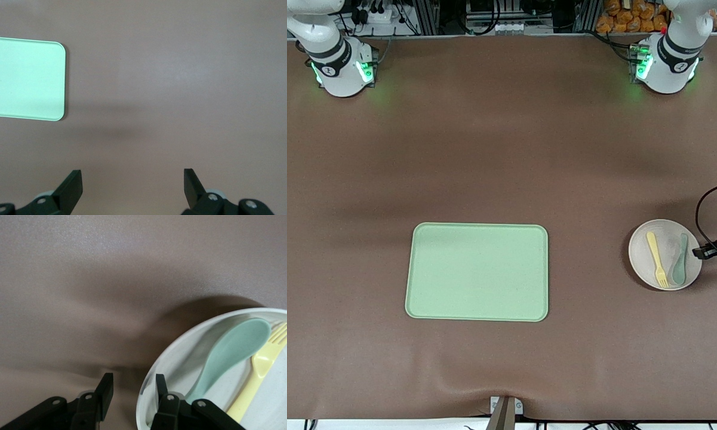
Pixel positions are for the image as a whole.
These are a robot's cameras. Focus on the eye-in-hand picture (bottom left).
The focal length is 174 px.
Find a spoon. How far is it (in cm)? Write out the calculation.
Pixel: (228, 353)
Endpoints: (197, 378), (266, 321)
Size in the image = sqrt((266 - 197)^2 + (378 - 321)^2) = 89 px
Actual size: about 7.8 cm
Depth = focal length * actual size / size in the image = 174 * 7.8 / 89 = 15.2 cm
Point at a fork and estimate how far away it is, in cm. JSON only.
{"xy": [262, 364], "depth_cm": 17.6}
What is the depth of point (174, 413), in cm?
9.6
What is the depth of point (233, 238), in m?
0.141
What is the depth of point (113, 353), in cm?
16.4
